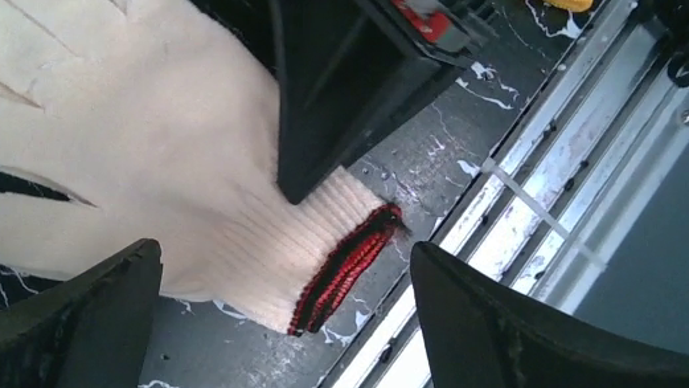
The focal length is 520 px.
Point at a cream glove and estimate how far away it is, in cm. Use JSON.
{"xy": [122, 102], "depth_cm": 22.6}
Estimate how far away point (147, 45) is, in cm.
23.0
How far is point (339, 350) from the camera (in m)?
0.27
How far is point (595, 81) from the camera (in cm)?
30.2
